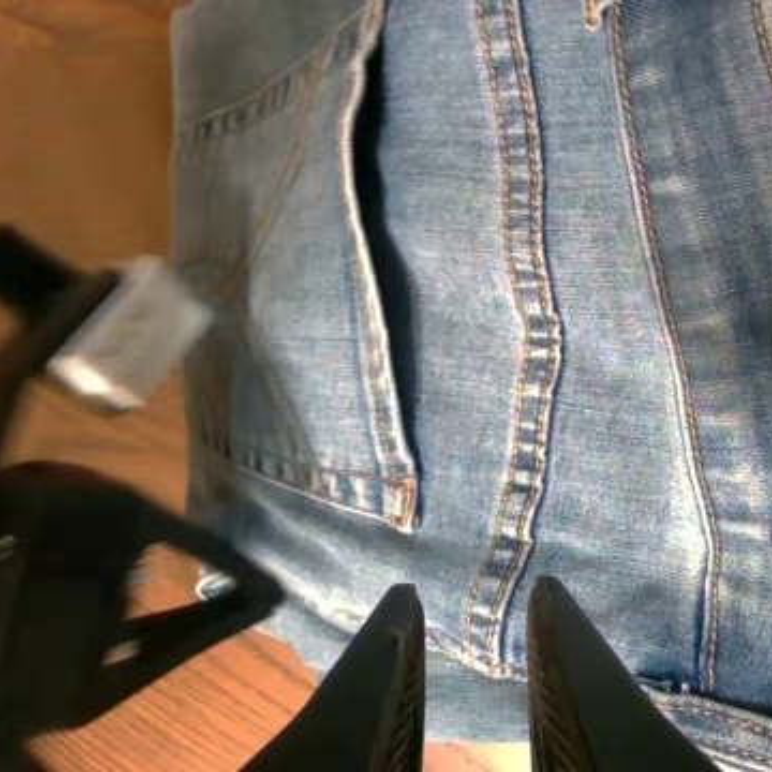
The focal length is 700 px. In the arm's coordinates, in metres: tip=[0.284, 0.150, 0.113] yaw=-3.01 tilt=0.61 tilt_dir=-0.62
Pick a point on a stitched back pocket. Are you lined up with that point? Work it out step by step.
Stitched back pocket: at (292, 399)
Spot straight below the gripper: (667, 490)
Error right in the image ≈ -0.144 m
Error up in the image ≈ 0.023 m
Image right, in the arm's axes = (cos(yaw), sin(yaw)) = (cos(-3.01), sin(-3.01)) = (-0.991, -0.131)
Image up, in the arm's axes = (-sin(yaw), cos(yaw)) = (0.131, -0.991)
Move = error right × image right + error up × image up = -0.144 × (-0.991, -0.131) + 0.023 × (0.131, -0.991) = (0.146, -0.004) m
New position = tip + move = (0.284, 0.150) + (0.146, -0.004) = (0.430, 0.146) m
Length of the move = √(0.146² + (-0.004)²) = 0.146 m
Lined up (within 0.02 m)? 0.146 ≥ 0.02, so no
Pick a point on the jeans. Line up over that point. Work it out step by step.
Jeans: at (588, 266)
Spot straight below the gripper: (667, 490)
Error right in the image ≈ -0.022 m
Error up in the image ≈ 0.067 m
Image right, in the arm's axes = (cos(yaw), sin(yaw)) = (cos(-3.01), sin(-3.01)) = (-0.991, -0.131)
Image up, in the arm's axes = (-sin(yaw), cos(yaw)) = (0.131, -0.991)
Move = error right × image right + error up × image up = -0.022 × (-0.991, -0.131) + 0.067 × (0.131, -0.991) = (0.031, -0.064) m
New position = tip + move = (0.284, 0.150) + (0.031, -0.064) = (0.315, 0.086) m
Length of the move = √(0.031² + (-0.064)²) = 0.071 m
Lined up before the move (within 0.02 m)? 0.071 ≥ 0.02, so no
